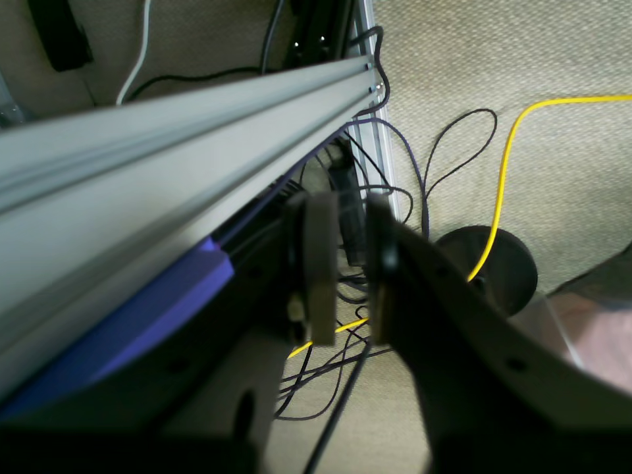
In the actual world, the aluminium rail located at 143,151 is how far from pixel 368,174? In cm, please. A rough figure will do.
53 centimetres
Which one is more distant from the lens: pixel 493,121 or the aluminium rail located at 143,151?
pixel 493,121
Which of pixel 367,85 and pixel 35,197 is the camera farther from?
pixel 367,85
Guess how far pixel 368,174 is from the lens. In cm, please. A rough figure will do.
65 centimetres
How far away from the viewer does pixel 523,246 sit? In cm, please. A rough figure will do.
65 centimetres
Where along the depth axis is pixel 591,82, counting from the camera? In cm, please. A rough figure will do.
52 centimetres
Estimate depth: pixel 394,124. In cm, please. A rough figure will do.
64 centimetres
